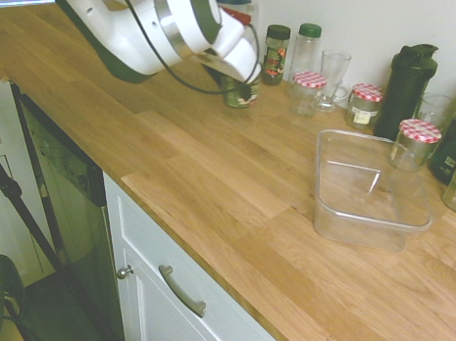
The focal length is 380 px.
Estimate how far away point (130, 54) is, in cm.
52.4
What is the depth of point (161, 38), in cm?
51.3
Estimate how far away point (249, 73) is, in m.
0.660
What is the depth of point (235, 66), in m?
0.635
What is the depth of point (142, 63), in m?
0.535
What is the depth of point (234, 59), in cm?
63.0
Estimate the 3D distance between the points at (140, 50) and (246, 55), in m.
0.192
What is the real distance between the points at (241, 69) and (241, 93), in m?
0.127
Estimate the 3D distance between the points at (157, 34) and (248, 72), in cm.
19.6
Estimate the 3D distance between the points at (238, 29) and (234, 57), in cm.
4.3
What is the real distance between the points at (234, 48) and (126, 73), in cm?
18.9
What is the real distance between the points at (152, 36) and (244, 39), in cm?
17.9
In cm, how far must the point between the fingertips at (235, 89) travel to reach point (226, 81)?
3.1
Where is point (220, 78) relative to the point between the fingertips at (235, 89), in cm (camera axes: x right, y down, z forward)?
-3.3, -2.2, -0.5
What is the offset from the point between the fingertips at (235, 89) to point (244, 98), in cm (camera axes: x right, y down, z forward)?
1.8, 2.5, -2.9
